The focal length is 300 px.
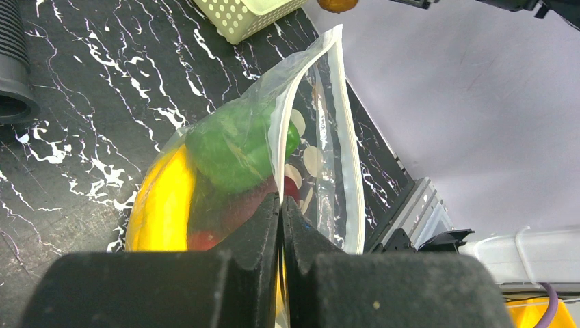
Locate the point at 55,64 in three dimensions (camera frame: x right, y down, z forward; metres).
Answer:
(-0.245, -0.109, 0.311)

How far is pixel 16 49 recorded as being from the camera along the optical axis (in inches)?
9.23

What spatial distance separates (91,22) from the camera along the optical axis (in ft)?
1.15

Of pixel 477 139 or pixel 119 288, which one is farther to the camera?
pixel 477 139

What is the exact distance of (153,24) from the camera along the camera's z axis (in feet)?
1.31

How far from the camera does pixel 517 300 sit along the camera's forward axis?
2.088ft

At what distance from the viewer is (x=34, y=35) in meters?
0.31

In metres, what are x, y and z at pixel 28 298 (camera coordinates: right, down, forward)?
(-0.212, 0.109, 0.241)

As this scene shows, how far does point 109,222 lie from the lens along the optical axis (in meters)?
0.29

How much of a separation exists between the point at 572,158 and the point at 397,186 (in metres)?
0.30

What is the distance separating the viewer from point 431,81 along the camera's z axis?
0.59 meters

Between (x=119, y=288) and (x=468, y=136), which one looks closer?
(x=119, y=288)

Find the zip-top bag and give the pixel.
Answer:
(332, 143)

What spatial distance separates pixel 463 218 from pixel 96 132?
29.30 inches

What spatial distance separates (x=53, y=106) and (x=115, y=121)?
57mm

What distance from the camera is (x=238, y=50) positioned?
47.7cm

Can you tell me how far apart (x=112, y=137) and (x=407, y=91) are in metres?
0.56

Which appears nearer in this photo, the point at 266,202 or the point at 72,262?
the point at 72,262
